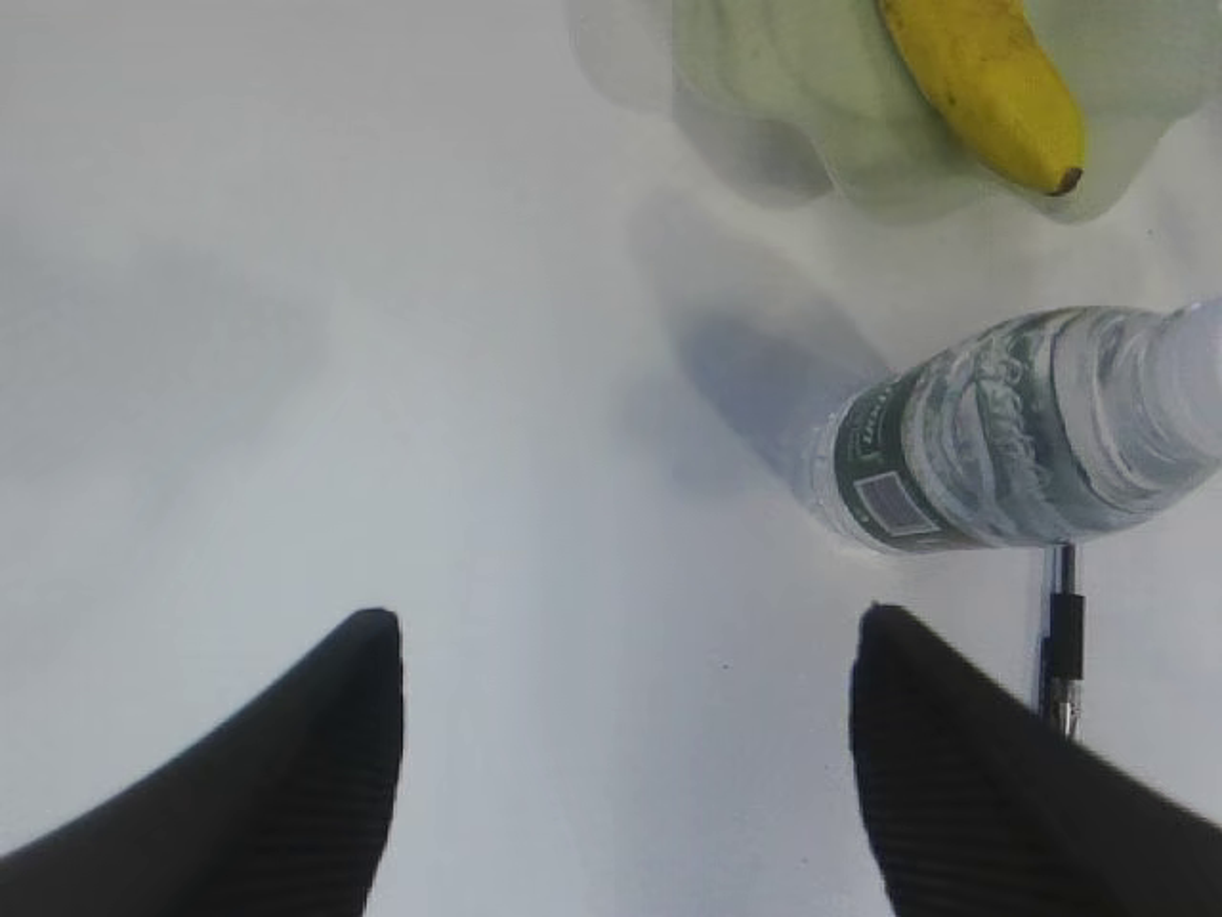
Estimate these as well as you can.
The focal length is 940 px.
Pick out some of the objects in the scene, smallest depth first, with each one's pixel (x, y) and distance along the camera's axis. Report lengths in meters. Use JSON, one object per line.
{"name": "clear plastic water bottle", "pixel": [1081, 423], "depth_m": 0.210}
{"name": "yellow banana", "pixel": [980, 63], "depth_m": 0.333}
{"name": "black pen", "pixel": [1062, 654], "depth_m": 0.337}
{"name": "light green bowl", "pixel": [827, 69], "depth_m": 0.370}

